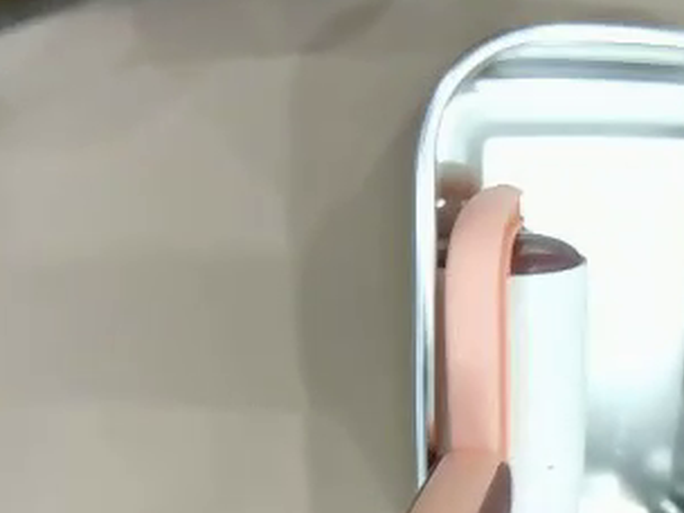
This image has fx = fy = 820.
The camera is separated from the spot at (289, 133) by 230 mm.
Measured in 3D, the distance from the spot at (536, 66) to the spot at (253, 178) is 84 mm.
The spot at (253, 178) is at a depth of 232 mm.
In this image, the depth of the spot at (493, 124) is roughly 233 mm.
Looking at the spot at (536, 66) and the spot at (203, 293), what sits nearer the lens is the spot at (536, 66).
The depth of the spot at (46, 298) is 234 mm.
Seen from the camera, the spot at (345, 309) lies at a depth of 242 mm.
